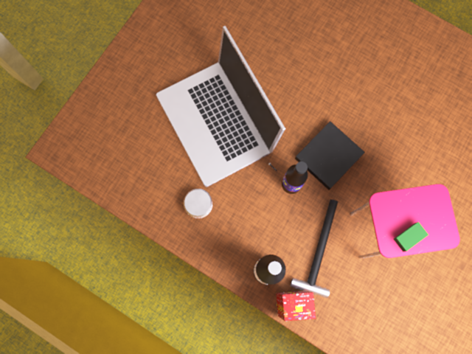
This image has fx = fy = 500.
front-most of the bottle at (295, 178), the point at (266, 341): The bottle at (295, 178).
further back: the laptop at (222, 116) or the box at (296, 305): The laptop.
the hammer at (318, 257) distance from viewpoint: 1.45m.
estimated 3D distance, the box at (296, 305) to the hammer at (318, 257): 0.23m.
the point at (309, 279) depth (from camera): 1.44m.
